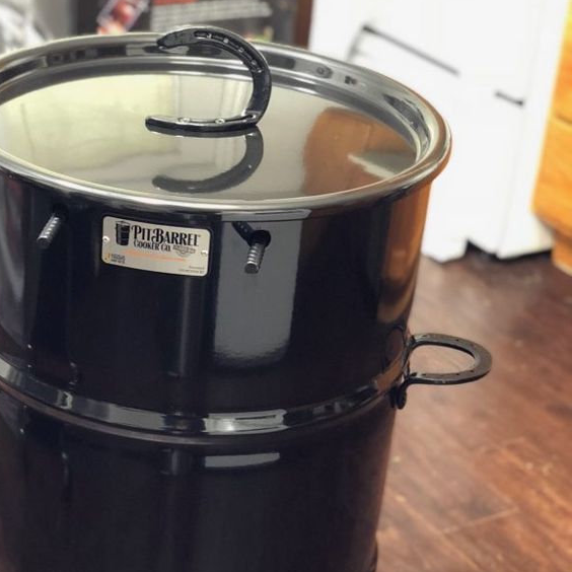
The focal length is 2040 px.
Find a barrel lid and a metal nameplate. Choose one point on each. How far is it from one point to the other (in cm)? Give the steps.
Barrel lid: at (199, 126), depth ≈ 202.0 cm
Metal nameplate: at (155, 246), depth ≈ 188.4 cm
Difference across the image ≈ 13.9 cm
Depth difference = 202.0 - 188.4 = 13.6 cm
Total distance = √(difference across the image² + depth difference²) = √(13.9² + 13.6²) = 19.4 cm
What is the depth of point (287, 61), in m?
2.207
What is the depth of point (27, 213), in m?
1.929
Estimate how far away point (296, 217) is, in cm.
188.2
